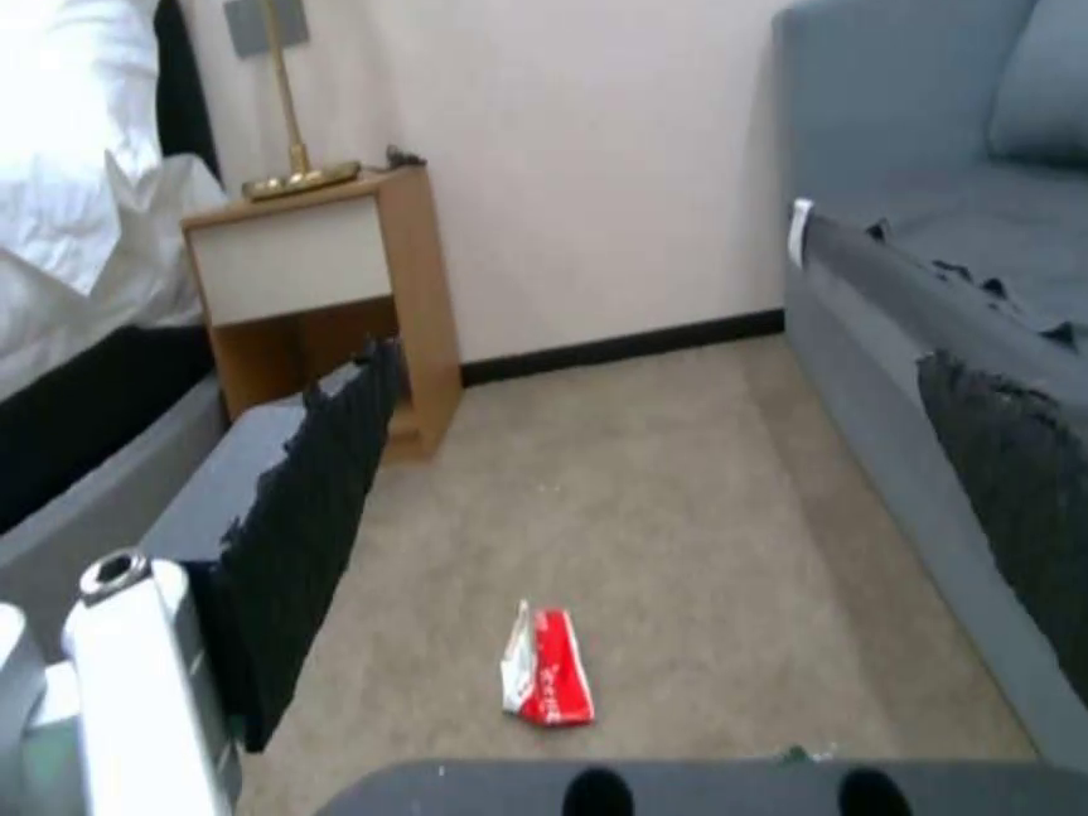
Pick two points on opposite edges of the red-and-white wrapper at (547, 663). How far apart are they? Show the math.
Physical size ≈ 9.9 cm
Opposite edges: (500, 667), (579, 661)
Size in the image = sqrt((579 - 500)^2 + (667 - 661)^2) = 79 px
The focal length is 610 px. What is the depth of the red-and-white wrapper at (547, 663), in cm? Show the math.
Distance from the camera = focal length * physical size / size in the image = 610 * 9.9 / 79 = 76.4 cm
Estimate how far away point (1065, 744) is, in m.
0.529
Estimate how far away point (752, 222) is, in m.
1.476
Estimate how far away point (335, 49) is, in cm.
141.3
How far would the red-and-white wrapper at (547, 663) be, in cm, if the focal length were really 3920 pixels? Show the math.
Distance from the camera = focal length * physical size / size in the image = 3920 * 9.9 / 79 = 491.2 cm
